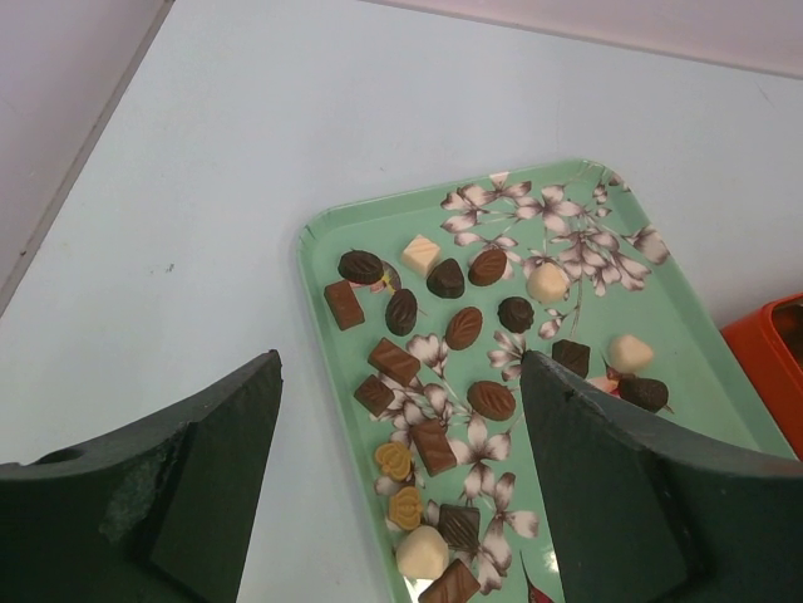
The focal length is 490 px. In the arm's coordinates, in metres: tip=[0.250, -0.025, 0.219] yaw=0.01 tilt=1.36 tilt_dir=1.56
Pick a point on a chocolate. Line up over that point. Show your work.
Chocolate: at (428, 434)
Going straight down, the gripper lands at: (377, 468)
Offset right in the picture ≈ 0.035 m
Offset up in the picture ≈ 0.024 m
Picture right, in the arm's axes = (cos(yaw), sin(yaw)) = (cos(0.01), sin(0.01)) = (1.000, 0.010)
Picture up, in the arm's axes = (-sin(yaw), cos(yaw)) = (-0.010, 1.000)
Move = offset right × picture right + offset up × picture up = 0.035 × (1.000, 0.010) + 0.024 × (-0.010, 1.000) = (0.035, 0.024) m
Goal = tip + move = (0.250, -0.025) + (0.035, 0.024) = (0.285, -0.001) m
Length of the move = √(0.035² + 0.024²) = 0.042 m
Lined up before the move (within 0.02 m)? 0.042 ≥ 0.02, so no
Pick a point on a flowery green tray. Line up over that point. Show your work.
Flowery green tray: at (570, 214)
Going straight down, the gripper lands at: (377, 468)
Offset right in the picture ≈ 0.171 m
Offset up in the picture ≈ 0.225 m
Picture right, in the arm's axes = (cos(yaw), sin(yaw)) = (cos(0.01), sin(0.01)) = (1.000, 0.010)
Picture up, in the arm's axes = (-sin(yaw), cos(yaw)) = (-0.010, 1.000)
Move = offset right × picture right + offset up × picture up = 0.171 × (1.000, 0.010) + 0.225 × (-0.010, 1.000) = (0.169, 0.227) m
Goal = tip + move = (0.250, -0.025) + (0.169, 0.227) = (0.419, 0.202) m
Length of the move = √(0.169² + 0.227²) = 0.283 m
Lined up before the move (within 0.02 m)? 0.283 ≥ 0.02, so no
